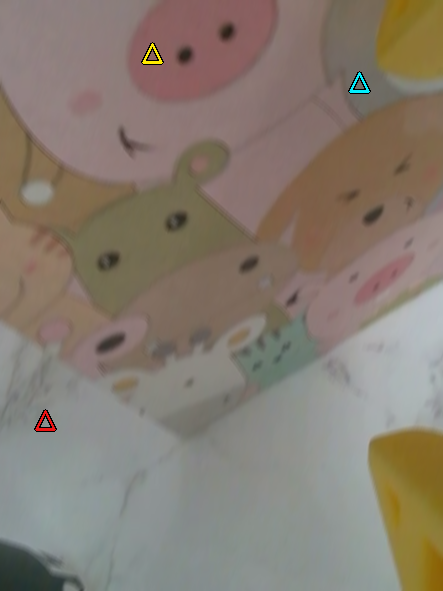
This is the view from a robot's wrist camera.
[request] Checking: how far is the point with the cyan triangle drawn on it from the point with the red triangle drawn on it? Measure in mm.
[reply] 202
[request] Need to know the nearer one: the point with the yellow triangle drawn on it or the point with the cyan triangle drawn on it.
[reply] point with the yellow triangle drawn on it
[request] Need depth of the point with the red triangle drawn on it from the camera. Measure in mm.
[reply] 233
